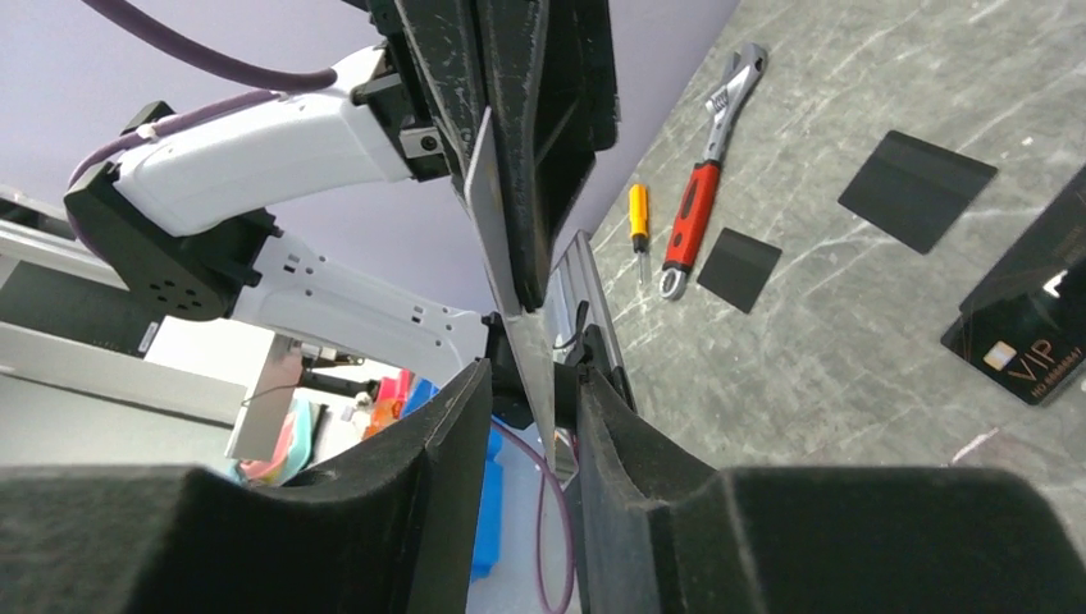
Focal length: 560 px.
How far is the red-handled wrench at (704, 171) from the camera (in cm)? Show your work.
True size ≈ 24.7 cm
Opposite edges: (661, 291), (751, 43)
Size in the image = sqrt((751 - 661)^2 + (291 - 43)^2) = 264 px
Distance = focal length * true size / size in the image = 560 * 24.7 / 264 = 52.4 cm
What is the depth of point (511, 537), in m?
0.654
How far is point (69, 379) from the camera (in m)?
2.890
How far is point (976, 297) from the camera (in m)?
0.269
